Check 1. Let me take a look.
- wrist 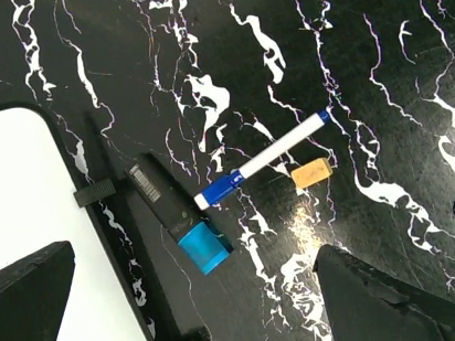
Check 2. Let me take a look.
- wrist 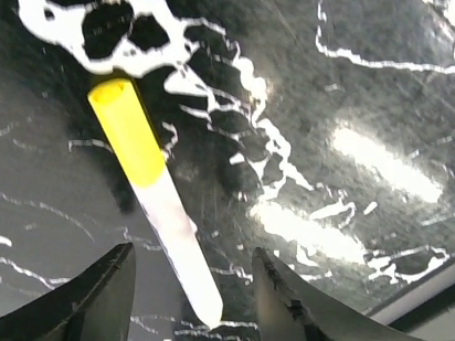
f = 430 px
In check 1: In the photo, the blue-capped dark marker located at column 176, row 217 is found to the left of the gripper.
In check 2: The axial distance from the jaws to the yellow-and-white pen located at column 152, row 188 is 0.3 inches.
